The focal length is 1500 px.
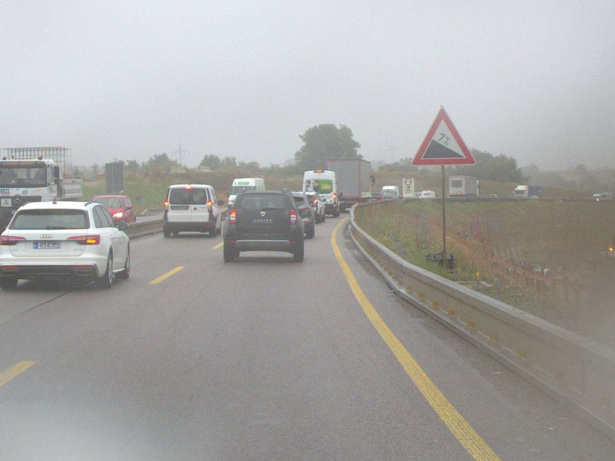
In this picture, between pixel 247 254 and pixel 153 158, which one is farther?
pixel 247 254

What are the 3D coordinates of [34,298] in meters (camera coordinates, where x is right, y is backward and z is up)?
(-4.05, -22.15, -0.99)

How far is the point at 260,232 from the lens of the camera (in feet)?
108

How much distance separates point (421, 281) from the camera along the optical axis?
73.0 ft

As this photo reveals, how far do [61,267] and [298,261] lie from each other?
35.1 feet

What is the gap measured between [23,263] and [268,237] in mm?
10769

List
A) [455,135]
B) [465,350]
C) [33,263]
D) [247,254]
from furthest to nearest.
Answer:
[247,254] > [455,135] > [33,263] > [465,350]

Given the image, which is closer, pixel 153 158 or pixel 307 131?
pixel 153 158

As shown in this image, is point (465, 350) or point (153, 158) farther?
point (153, 158)

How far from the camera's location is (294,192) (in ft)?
89.1

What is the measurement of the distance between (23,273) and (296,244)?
1093cm

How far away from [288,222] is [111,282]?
10206 millimetres

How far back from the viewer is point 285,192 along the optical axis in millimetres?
27107

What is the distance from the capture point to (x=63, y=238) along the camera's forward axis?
22600 millimetres

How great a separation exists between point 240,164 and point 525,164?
7.90 meters

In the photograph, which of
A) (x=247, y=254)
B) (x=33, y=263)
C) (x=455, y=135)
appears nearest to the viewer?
(x=33, y=263)

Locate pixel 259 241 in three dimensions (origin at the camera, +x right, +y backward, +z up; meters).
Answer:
(-1.04, -32.62, -0.25)

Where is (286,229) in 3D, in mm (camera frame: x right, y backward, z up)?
(-459, -32586, 11)

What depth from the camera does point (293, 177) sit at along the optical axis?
1069 inches

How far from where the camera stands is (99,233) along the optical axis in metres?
22.8

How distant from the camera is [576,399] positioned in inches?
425

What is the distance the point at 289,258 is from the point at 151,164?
491 cm

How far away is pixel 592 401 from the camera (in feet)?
33.8
